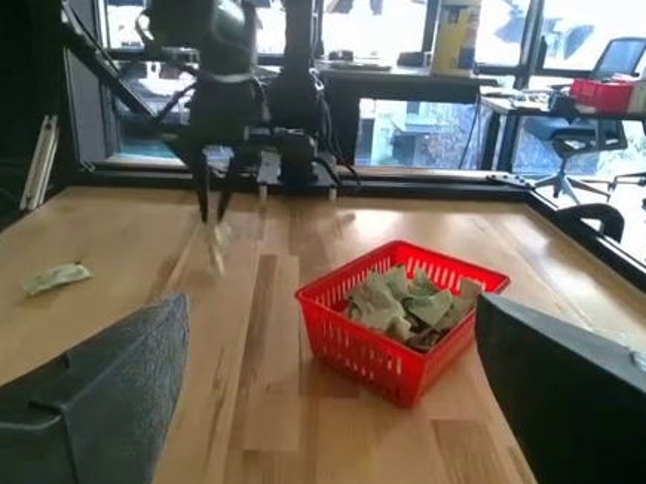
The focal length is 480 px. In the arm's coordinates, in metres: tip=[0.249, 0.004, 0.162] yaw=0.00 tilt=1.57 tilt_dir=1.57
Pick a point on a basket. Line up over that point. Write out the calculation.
Basket: pixel (407, 299)
Going straight down, the gripper lands: below the picture
Error right in the picture: about 0.080 m
Error up in the picture: about 0.238 m
Picture right, in the arm's axes = (cos(yaw), sin(yaw)) = (cos(0.00), sin(0.00)) = (1.000, 0.000)
Picture up, in the arm's axes = (-sin(yaw), cos(yaw)) = (0.000, 1.000)
Move = error right * picture right + error up * picture up = 0.080 * (1.000, 0.000) + 0.238 * (0.000, 1.000) = (0.080, 0.238) m
New position = tip + move = (0.249, 0.004) + (0.080, 0.238) = (0.329, 0.242) m
Length of the move = sqrt(0.080^2 + 0.238^2) = 0.251 m
Lined up before moving (within 0.02 m)? 0.251 >= 0.02, so no
